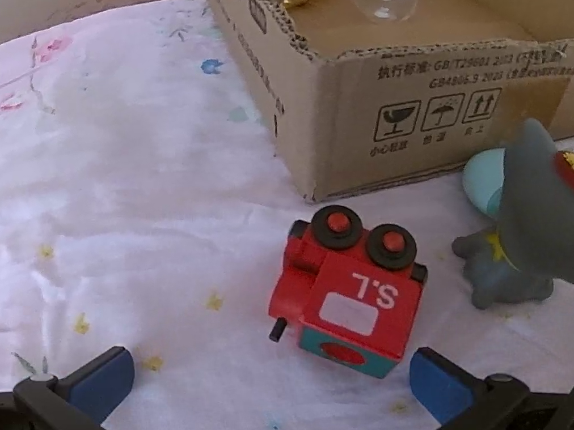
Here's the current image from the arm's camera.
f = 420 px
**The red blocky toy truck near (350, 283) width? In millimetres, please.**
approximately 48 mm

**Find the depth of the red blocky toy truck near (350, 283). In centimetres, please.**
approximately 13.7 cm

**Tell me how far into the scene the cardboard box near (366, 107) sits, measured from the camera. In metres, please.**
approximately 0.149 m

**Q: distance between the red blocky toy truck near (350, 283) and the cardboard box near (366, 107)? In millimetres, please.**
approximately 66 mm

